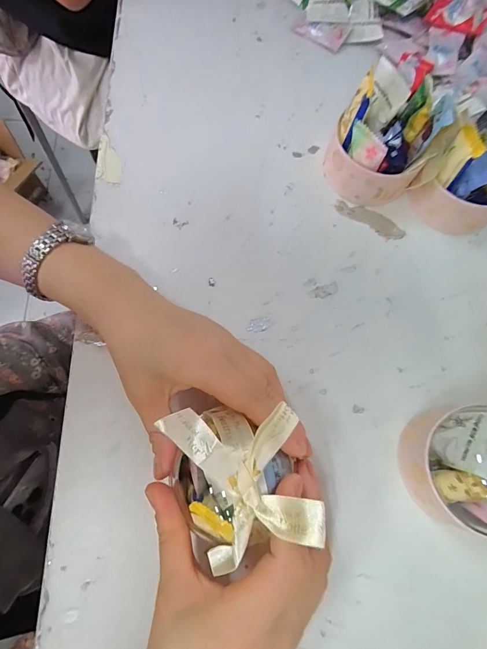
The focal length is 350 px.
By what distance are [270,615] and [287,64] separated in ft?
1.537

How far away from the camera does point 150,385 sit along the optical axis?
0.702 feet

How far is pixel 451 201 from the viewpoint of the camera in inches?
11.69

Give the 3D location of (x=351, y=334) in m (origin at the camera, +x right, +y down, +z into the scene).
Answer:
(0.092, 0.008, 0.294)

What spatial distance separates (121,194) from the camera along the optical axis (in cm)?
32.4

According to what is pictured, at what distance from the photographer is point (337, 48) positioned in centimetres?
38.4

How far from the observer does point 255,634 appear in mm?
156

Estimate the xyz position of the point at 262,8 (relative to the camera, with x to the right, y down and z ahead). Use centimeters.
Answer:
(2.2, -36.6, 40.4)

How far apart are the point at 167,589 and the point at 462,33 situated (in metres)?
0.554

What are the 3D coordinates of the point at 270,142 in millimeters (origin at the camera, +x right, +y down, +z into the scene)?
(27, -181, 346)

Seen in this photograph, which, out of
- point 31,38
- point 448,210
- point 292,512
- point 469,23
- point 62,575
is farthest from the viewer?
point 31,38

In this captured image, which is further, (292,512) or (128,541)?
(128,541)

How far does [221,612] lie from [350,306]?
0.228 meters

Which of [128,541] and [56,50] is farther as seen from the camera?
[56,50]

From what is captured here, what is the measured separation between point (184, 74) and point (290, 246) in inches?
8.92

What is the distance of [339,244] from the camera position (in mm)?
320

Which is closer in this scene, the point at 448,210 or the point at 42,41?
the point at 448,210

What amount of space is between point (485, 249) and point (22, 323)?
1.787ft

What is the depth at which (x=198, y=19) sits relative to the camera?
1.281ft

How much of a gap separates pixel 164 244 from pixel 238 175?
0.330 feet

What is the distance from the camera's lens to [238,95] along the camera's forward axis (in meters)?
0.365

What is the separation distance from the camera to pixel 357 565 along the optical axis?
0.801 feet

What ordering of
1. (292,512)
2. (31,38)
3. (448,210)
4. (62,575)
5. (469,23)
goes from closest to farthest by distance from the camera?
(292,512) < (62,575) < (448,210) < (469,23) < (31,38)
